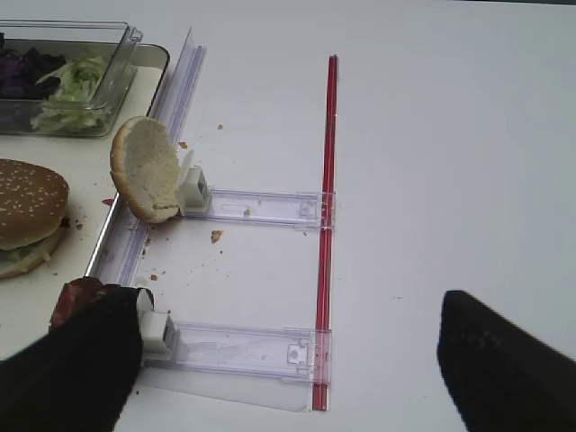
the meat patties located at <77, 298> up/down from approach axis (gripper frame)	Down by 8.7 centimetres
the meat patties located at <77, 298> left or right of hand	Left
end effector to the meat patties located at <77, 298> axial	14.2 centimetres
